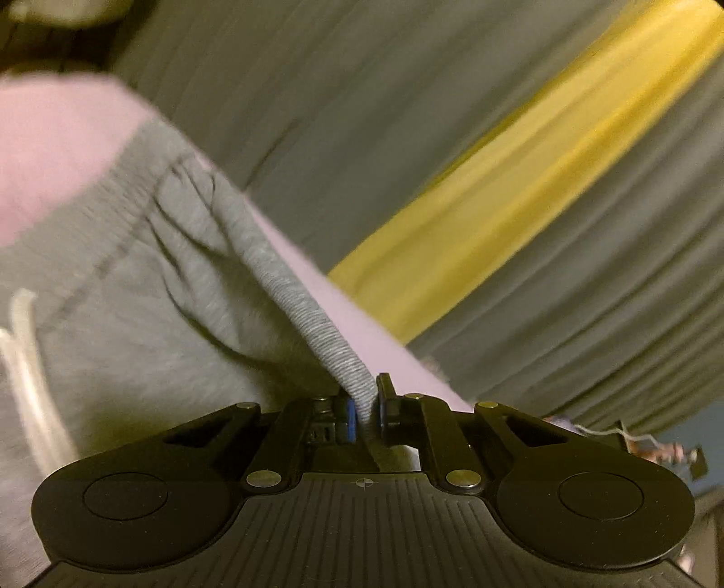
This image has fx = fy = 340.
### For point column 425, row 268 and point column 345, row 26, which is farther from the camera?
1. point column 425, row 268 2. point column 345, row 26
1.

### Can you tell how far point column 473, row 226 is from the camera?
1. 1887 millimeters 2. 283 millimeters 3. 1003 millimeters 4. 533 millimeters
3.

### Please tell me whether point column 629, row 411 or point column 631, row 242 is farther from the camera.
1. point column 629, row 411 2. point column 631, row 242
1.

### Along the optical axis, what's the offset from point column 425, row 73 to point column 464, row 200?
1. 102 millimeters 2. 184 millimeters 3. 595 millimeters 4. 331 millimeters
2.

